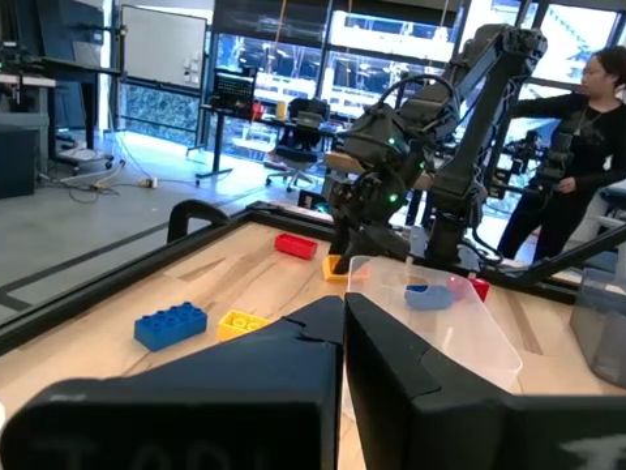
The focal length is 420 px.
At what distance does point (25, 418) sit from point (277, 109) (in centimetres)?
412.9

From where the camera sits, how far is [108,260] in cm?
236.4

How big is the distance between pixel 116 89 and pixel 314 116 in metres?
2.435

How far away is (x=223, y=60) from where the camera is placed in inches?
172.40

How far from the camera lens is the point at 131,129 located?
15.672 feet

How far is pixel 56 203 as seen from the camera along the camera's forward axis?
3.068 m

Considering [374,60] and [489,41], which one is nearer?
[489,41]

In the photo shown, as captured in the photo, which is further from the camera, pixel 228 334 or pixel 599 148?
pixel 599 148

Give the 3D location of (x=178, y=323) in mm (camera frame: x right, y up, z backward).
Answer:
(-133, -87, -412)

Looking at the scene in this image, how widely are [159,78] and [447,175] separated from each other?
4599mm

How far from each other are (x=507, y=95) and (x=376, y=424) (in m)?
0.735

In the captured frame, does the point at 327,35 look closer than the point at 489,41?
No

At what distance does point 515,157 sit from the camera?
2378mm

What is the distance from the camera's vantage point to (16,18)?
3.445m

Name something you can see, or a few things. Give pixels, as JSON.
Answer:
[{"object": "person", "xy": [592, 131]}]

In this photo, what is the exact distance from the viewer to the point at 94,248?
97.25 inches

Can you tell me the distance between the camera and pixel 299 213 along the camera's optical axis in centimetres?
87.2

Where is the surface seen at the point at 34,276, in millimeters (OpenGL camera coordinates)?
(-1396, -206, -2062)
